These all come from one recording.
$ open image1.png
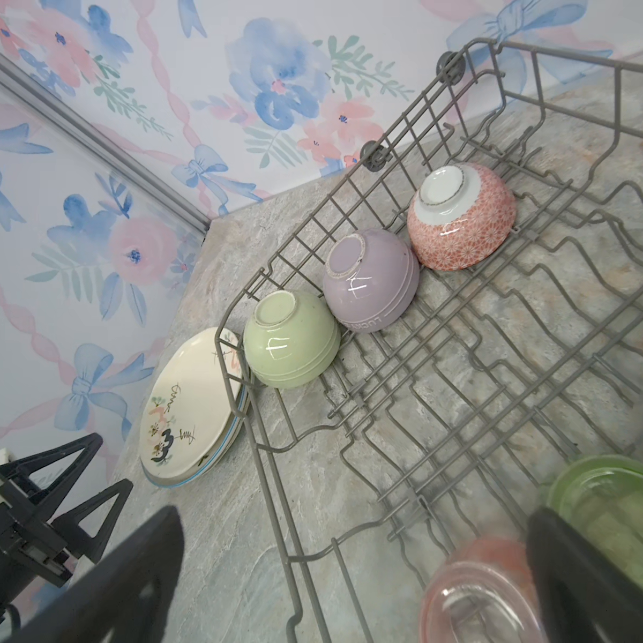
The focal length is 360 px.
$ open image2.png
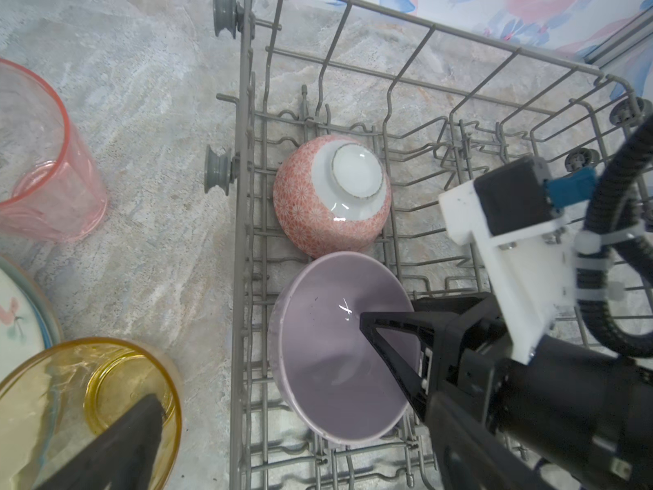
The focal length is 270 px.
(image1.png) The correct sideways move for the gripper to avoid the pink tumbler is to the left.
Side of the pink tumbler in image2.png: left.
